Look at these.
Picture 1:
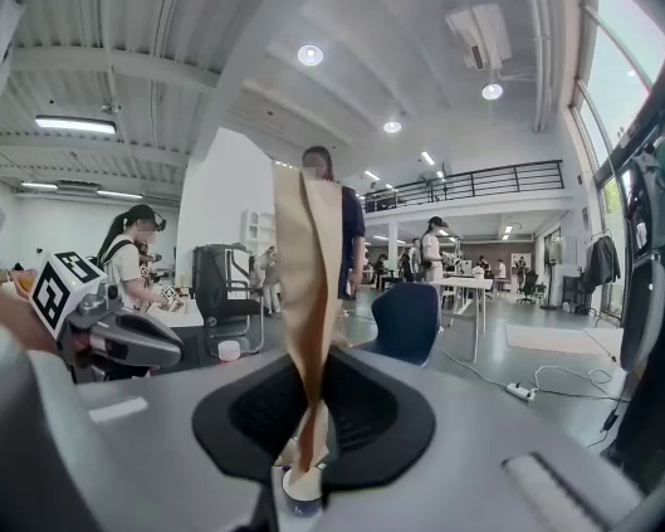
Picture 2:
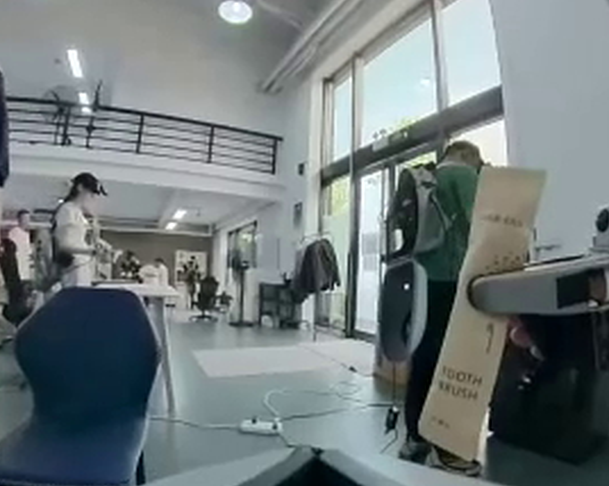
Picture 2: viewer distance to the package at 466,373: 0.22 m.
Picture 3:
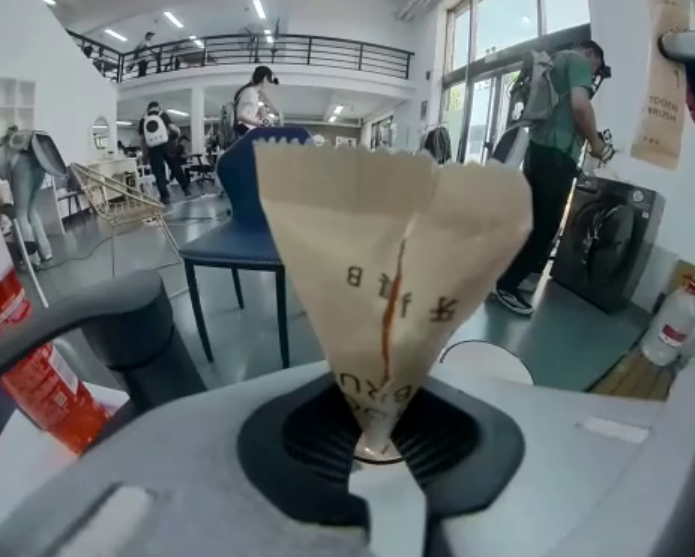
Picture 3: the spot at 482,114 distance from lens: 2.89 m.
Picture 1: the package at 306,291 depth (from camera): 0.08 m.
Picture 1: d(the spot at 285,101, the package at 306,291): 6.56 m.
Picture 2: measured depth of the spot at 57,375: 0.85 m.
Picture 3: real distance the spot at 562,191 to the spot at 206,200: 4.08 m.
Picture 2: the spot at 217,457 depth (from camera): 1.40 m.
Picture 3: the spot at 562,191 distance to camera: 0.74 m.
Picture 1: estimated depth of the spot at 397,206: 6.06 m.
